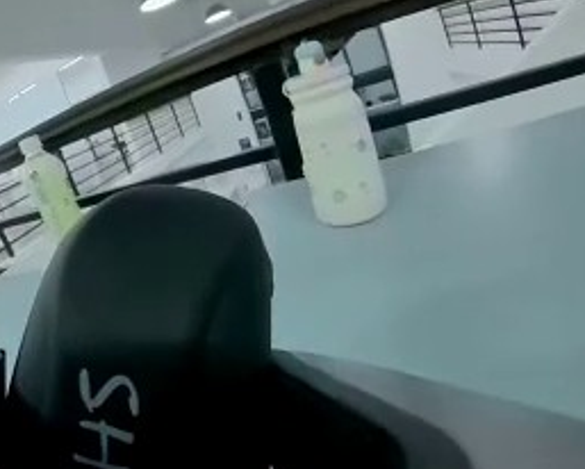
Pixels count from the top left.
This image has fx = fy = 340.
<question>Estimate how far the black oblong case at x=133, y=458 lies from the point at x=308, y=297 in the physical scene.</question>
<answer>23.9 centimetres</answer>
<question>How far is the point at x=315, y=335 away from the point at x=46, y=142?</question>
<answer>79.9 centimetres</answer>
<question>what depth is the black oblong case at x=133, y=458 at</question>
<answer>8.8 centimetres</answer>
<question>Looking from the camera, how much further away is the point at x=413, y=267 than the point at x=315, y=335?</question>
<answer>4.5 centimetres</answer>
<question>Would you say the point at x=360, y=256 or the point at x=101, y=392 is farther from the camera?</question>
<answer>The point at x=360, y=256</answer>
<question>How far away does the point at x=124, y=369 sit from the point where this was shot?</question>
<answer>8.7 centimetres</answer>
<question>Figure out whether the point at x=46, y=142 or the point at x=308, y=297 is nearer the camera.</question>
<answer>The point at x=308, y=297</answer>
